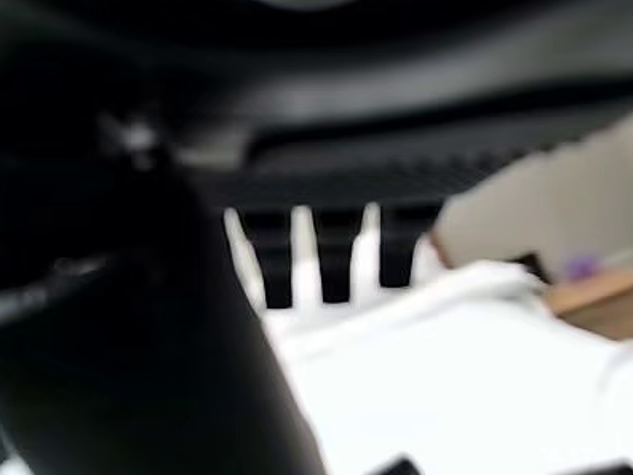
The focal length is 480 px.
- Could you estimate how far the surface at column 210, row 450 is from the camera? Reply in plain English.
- It's about 7.1 cm away.
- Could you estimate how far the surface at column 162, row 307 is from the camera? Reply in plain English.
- Its depth is about 6.7 cm.
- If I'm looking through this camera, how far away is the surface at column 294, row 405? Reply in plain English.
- Approximately 8.6 cm.
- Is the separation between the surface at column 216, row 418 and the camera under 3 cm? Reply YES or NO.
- NO
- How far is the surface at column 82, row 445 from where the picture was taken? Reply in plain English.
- It's roughly 6.7 cm from the lens.
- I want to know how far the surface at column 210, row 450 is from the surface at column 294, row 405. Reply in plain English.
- Looks like 1.9 cm.
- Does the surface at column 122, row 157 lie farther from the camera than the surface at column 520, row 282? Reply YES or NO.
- NO
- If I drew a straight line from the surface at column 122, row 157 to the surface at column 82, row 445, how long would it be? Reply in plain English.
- Estimated: 4.0 cm.
